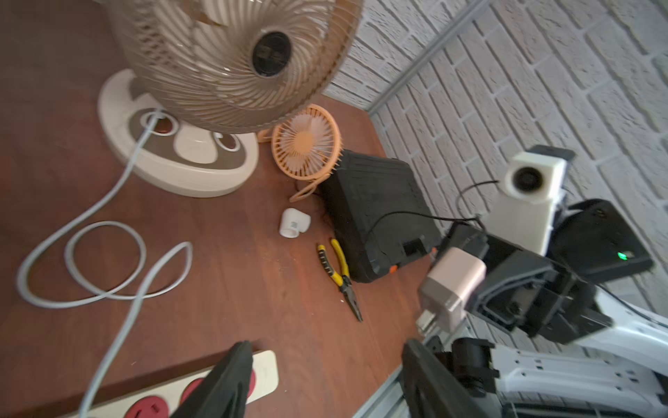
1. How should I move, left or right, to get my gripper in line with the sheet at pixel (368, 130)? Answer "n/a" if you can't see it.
n/a
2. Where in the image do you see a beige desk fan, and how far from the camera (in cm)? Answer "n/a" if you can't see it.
(223, 54), 21 centimetres
